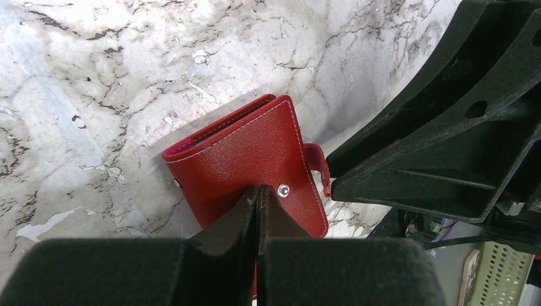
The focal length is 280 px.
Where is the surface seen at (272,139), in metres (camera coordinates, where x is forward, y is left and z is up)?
(0.151, 0.000, 0.009)

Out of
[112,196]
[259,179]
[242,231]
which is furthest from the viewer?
[259,179]

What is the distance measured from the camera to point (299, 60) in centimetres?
17.9

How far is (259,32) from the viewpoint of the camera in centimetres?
15.6

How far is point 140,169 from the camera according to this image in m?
0.126

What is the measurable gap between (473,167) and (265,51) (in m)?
0.129

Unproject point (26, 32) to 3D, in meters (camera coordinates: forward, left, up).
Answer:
(0.094, 0.085, 0.042)

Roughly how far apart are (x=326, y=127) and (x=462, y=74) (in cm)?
9.0

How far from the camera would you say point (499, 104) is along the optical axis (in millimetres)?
113

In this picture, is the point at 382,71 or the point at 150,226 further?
the point at 382,71

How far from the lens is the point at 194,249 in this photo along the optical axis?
0.119 ft

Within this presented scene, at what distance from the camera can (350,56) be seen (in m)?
0.214

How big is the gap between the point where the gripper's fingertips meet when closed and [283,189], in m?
0.020

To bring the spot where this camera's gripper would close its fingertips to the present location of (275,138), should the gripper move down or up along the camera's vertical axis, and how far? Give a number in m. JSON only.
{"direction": "up", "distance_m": 0.029}

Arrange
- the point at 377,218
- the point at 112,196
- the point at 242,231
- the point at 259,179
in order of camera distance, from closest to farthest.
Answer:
the point at 242,231 < the point at 112,196 < the point at 259,179 < the point at 377,218

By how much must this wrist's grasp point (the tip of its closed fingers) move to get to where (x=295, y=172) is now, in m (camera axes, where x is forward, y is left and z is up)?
(0.018, -0.020, 0.009)

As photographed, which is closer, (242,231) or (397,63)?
(242,231)

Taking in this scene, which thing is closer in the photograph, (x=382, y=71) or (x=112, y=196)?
(x=112, y=196)

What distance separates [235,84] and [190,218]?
0.076 m

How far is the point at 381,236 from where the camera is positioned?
1.006 ft

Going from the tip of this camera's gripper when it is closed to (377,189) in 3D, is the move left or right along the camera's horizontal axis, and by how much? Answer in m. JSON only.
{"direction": "right", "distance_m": 0.065}

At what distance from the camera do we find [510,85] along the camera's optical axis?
111 millimetres

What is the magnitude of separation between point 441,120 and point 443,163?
0.085 ft

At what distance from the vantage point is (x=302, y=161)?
0.169 m

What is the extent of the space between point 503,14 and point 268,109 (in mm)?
123

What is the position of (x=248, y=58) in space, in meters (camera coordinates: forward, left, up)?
(0.154, 0.014, 0.055)

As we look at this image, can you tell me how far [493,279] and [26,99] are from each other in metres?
0.862
